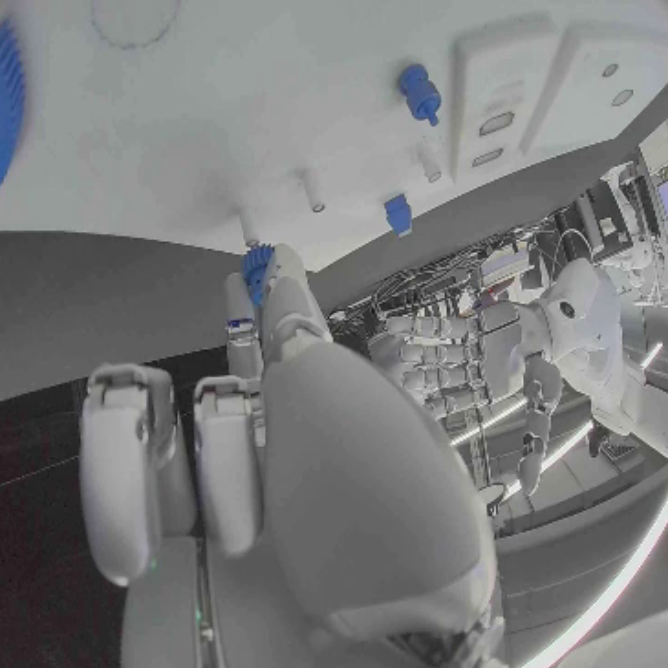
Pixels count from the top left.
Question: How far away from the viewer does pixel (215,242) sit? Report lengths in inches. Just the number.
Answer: 5.7

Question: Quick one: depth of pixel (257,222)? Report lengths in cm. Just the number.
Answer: 14.7

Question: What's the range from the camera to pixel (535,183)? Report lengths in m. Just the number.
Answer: 0.244

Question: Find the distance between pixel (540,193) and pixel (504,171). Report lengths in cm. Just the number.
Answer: 19.9

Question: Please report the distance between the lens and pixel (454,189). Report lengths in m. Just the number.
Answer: 0.197

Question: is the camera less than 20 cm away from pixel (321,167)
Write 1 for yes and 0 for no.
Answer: 1

